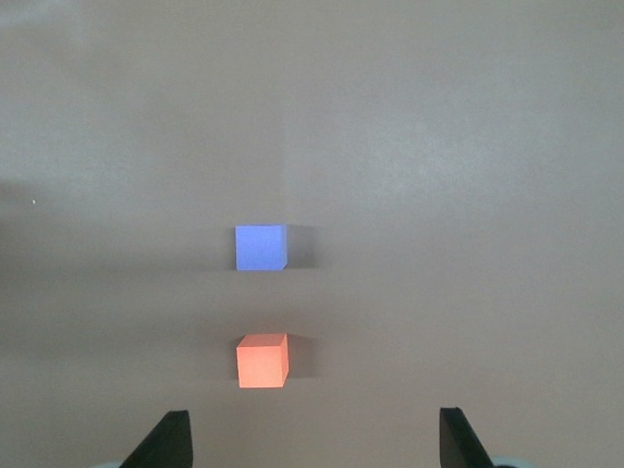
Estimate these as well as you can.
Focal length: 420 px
Input: Exercise: find the lateral displacement from the fingertips to the sky-blue block seen at (261,244).
Output: Left: 9.4 cm.
Input: How far would the fingers have to move in a straight line to touch the orange block seen at (261,353)?
Output: About 44.0 cm.
Input: To have my jaws aim straight at the sky-blue block seen at (261,244), which way in my camera view: up or down?
Output: Up.
Input: How far in the gripper's pointing direction does the sky-blue block seen at (261,244) lie beyond the fingertips?
Output: About 40.4 cm.
